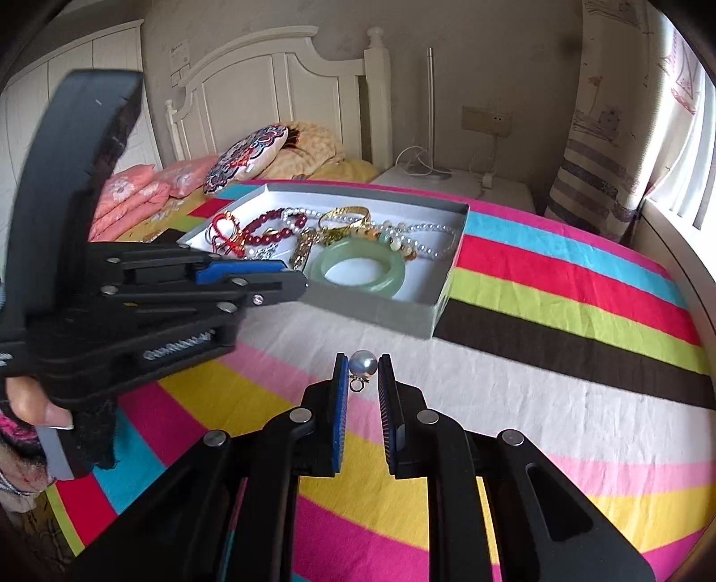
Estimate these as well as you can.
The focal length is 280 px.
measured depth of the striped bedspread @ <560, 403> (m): 0.14
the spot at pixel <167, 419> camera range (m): 0.15
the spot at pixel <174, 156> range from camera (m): 1.54
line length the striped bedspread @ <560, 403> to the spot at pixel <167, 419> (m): 0.27
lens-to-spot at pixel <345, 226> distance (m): 0.31
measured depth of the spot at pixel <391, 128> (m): 0.90
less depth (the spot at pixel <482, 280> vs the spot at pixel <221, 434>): spot at pixel <221, 434>
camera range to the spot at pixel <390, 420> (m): 0.08
